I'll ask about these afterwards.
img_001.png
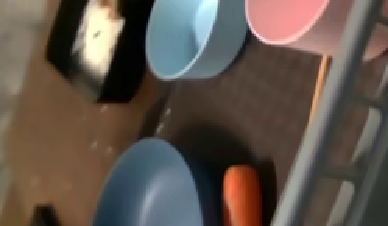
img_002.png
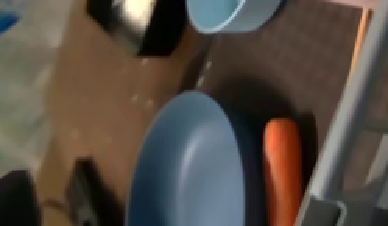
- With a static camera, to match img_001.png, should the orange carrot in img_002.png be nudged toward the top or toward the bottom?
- Toward the bottom
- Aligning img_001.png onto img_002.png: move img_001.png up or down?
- Up
